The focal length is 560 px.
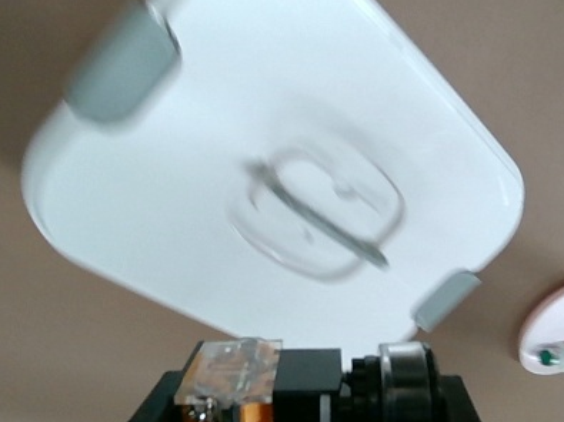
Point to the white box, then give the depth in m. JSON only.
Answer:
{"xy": [216, 86], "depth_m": 0.312}

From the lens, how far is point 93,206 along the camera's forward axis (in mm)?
334

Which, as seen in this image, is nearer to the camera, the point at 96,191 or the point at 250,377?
the point at 250,377

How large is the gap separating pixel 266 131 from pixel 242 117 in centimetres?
1.8

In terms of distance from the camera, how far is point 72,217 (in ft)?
1.100

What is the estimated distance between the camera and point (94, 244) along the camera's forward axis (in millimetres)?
349

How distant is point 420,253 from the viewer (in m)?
0.424

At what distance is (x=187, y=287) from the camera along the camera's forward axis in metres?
0.384

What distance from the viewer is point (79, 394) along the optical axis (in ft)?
2.036

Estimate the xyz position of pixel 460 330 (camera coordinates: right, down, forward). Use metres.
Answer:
(0.247, 0.165, 0.744)

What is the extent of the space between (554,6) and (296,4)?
1.144ft

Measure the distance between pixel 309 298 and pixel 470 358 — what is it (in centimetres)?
47.0

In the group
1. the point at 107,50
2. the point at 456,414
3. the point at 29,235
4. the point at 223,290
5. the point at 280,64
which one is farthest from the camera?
the point at 29,235

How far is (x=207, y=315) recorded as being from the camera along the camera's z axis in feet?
1.322

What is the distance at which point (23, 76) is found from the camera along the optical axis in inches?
17.23

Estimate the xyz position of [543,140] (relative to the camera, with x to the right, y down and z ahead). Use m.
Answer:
(0.298, -0.081, 0.601)

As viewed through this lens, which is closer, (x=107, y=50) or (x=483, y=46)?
(x=107, y=50)

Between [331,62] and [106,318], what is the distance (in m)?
0.380
